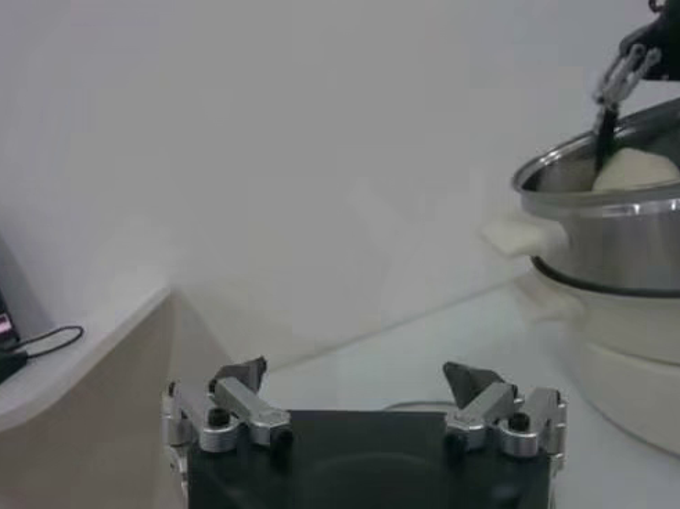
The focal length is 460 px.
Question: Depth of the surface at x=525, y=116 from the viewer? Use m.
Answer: The depth is 0.653 meters.

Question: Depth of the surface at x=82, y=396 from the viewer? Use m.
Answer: Close to 0.775 meters.

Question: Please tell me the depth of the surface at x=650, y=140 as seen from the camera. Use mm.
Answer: I'd estimate 442 millimeters.

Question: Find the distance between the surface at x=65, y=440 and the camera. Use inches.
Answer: The camera is 31.4 inches from the surface at x=65, y=440.

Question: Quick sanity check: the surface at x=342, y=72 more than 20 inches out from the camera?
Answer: Yes.

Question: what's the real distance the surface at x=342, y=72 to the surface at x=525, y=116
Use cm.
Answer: approx 26.9 centimeters

